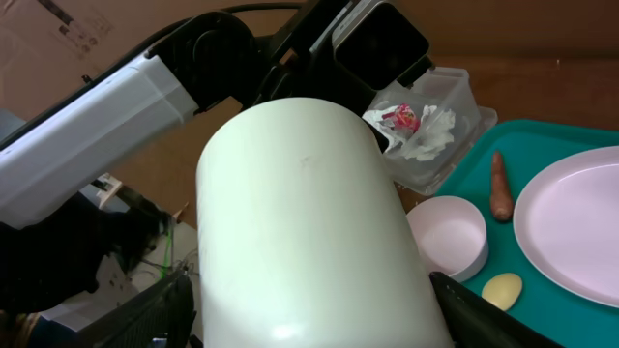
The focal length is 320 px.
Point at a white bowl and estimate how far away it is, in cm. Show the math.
Location: (446, 218)
Edges: (438, 198), (466, 279)
Span in pixels = √((466 - 438)² + (279 - 198)²) = 86 px
Actual span ≈ 11.4 cm
Depth = focal length · actual span / span in pixels = 320 · 11.4 / 86 = 42.4 cm
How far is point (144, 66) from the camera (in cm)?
20.8
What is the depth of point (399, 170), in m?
0.524
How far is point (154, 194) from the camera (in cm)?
91.3
